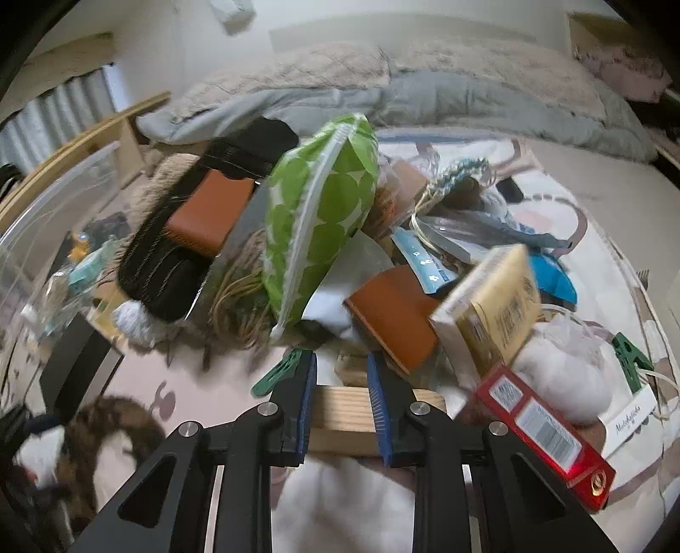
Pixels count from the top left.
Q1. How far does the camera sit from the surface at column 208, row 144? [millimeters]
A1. 613 millimeters.

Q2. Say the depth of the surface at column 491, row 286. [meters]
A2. 0.113 meters.

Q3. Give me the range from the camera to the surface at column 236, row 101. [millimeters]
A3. 527 millimeters.

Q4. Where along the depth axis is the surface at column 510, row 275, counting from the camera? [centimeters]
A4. 11.8 centimeters.

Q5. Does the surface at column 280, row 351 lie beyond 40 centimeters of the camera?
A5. No.

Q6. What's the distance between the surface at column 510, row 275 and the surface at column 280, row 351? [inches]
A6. 5.9 inches.

